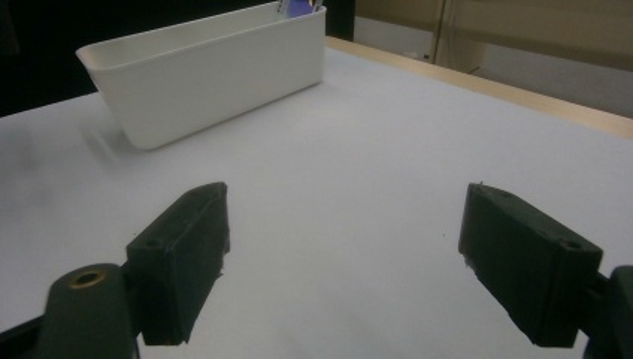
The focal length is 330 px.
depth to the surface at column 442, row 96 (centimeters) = 40.6
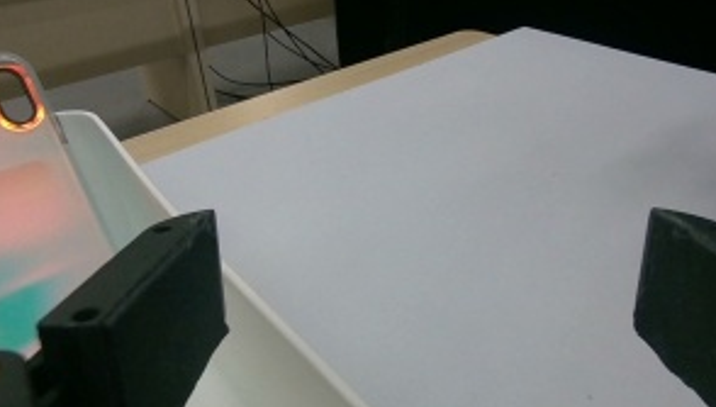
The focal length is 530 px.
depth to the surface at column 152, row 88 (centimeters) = 203.9
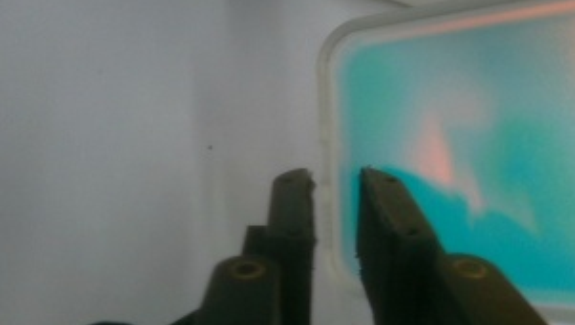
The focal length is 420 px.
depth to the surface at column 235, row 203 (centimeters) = 16.2
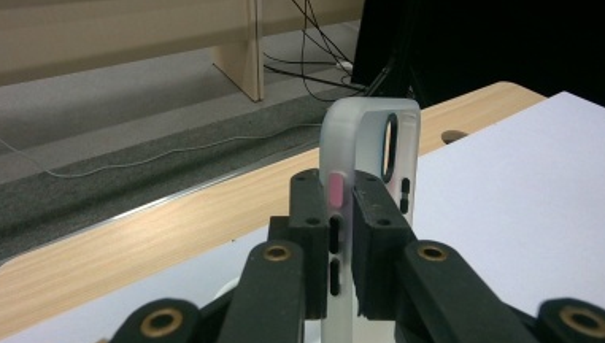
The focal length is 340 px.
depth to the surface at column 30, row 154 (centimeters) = 137.4
